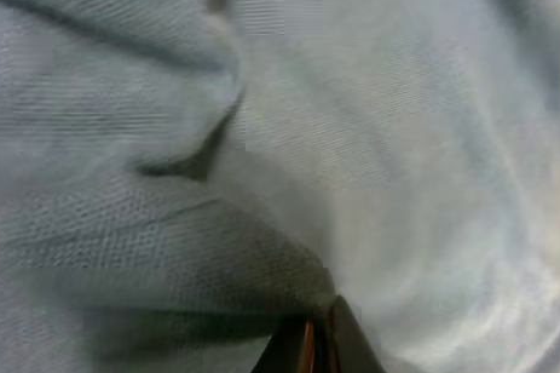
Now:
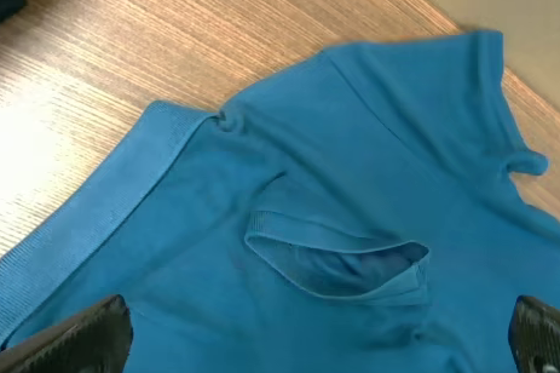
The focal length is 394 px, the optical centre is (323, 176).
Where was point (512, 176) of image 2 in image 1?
out of view
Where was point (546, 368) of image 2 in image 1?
on the gripper
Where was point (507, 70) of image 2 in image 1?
out of view
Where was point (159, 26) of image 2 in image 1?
out of view
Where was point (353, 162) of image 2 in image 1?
out of view
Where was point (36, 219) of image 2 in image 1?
out of view
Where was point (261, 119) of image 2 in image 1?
out of view
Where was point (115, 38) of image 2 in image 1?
out of view
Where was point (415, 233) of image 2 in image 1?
out of view
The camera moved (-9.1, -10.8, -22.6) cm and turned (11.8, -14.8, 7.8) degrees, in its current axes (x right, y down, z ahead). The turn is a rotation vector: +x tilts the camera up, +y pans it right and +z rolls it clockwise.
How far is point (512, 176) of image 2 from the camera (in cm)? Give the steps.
In image 1: out of view, so can't triangulate
Estimated depth: about 40.7 cm
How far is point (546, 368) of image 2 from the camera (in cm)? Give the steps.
In image 1: it moves with the camera, so can't triangulate
Estimated depth: about 8.2 cm
